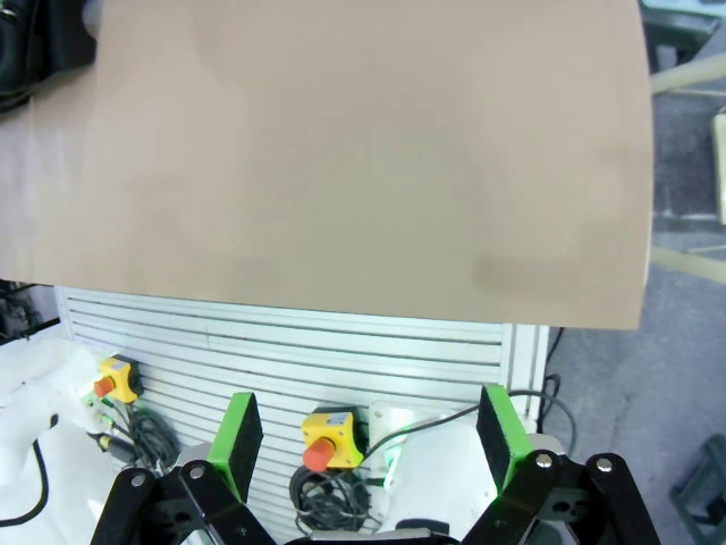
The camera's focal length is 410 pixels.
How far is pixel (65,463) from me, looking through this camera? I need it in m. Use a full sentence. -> Pixel (65,463) appears at a camera distance of 0.885 m.
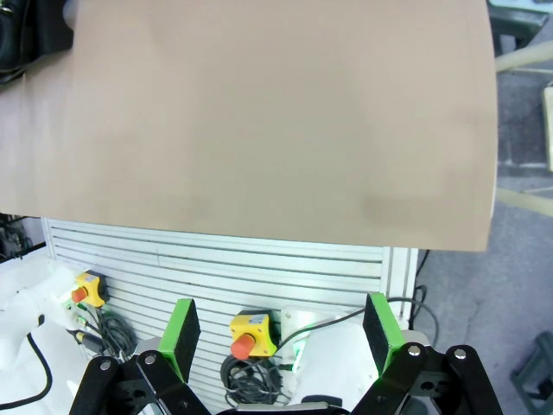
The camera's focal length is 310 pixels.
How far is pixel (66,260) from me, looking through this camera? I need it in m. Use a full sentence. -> Pixel (66,260) appears at a camera distance of 0.818 m.
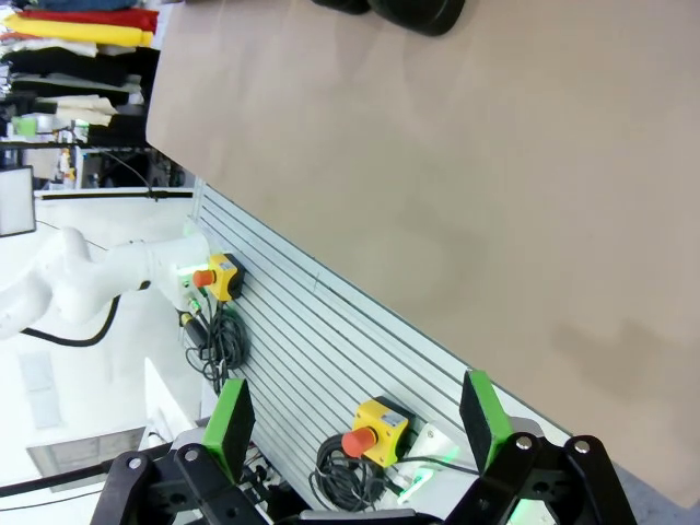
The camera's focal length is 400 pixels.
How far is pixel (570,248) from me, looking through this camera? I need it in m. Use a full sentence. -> Pixel (570,248) appears at a camera distance of 0.278 m.
